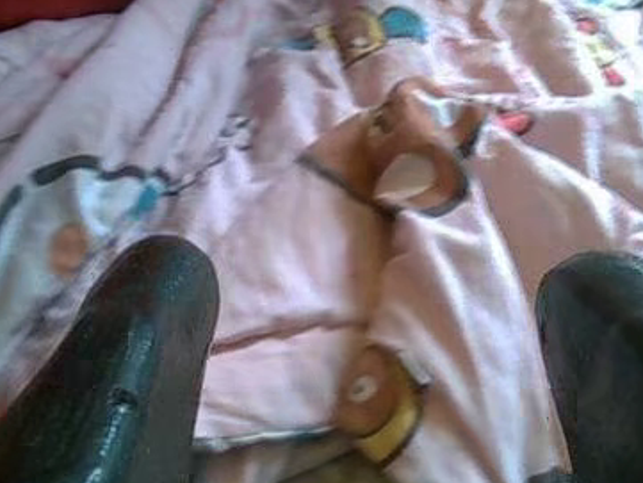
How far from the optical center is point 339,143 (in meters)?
0.513

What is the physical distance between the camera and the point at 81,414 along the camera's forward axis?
0.205 feet

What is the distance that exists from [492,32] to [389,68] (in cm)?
16.6

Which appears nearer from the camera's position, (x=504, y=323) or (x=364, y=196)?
(x=504, y=323)

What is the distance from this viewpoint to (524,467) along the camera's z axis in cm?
38.6

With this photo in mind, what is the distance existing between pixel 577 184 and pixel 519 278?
8.0 cm

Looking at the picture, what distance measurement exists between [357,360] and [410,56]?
33.8 centimetres

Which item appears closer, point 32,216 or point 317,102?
point 32,216

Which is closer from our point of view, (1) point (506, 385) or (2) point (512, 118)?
(1) point (506, 385)

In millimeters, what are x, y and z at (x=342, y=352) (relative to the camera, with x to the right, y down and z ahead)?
(10, 60, 390)

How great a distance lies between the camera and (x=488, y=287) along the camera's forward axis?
412 millimetres

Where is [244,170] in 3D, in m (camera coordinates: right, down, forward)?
(-0.055, -0.050, 0.507)

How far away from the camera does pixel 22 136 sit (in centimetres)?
41.5

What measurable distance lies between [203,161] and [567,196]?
0.809 ft

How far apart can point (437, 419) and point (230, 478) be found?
10.8 centimetres

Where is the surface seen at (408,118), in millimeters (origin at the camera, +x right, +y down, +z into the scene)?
(57, -82, 480)

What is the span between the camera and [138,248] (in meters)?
0.101

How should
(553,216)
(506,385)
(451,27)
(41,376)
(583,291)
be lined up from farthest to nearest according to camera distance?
(451,27) > (553,216) > (506,385) > (583,291) > (41,376)

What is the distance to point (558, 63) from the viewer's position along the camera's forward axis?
2.256ft

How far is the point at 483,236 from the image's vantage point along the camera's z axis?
42.6 cm

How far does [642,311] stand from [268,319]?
1.037 feet

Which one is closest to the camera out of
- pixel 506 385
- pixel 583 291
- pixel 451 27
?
pixel 583 291

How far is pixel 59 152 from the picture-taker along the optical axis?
0.422 m
